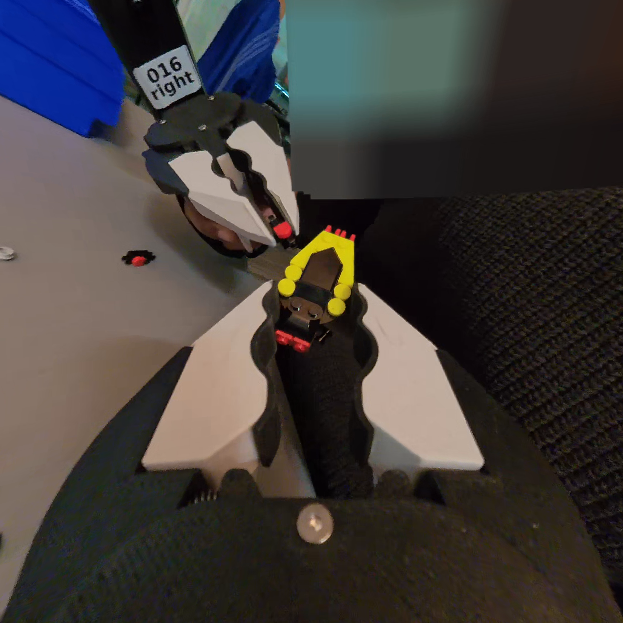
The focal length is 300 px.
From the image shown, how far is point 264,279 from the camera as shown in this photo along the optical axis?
356mm

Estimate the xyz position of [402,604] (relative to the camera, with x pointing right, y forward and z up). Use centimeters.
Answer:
(1.3, 4.1, -4.1)

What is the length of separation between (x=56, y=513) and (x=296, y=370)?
0.679ft

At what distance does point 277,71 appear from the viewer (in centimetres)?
490.3

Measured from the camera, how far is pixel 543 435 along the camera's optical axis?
6.17 inches

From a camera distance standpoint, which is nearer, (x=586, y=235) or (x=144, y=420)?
(x=144, y=420)

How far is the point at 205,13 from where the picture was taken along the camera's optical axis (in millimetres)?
3897

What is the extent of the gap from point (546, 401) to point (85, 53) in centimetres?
44.2

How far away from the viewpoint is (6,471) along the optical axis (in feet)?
0.384

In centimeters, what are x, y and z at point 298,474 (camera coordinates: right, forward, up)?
(-0.8, 19.4, -10.5)

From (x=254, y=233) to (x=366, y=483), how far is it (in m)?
0.167

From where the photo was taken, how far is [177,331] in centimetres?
21.8

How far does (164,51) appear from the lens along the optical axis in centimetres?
20.4

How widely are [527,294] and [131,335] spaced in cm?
24.6

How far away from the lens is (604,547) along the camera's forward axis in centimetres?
13.9

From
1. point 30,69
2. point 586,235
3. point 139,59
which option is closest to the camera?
point 586,235

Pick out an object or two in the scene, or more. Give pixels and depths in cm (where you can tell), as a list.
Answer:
- small brick model [320,271]: 13.9 cm
- grey ring [4,253]

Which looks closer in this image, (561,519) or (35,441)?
(561,519)
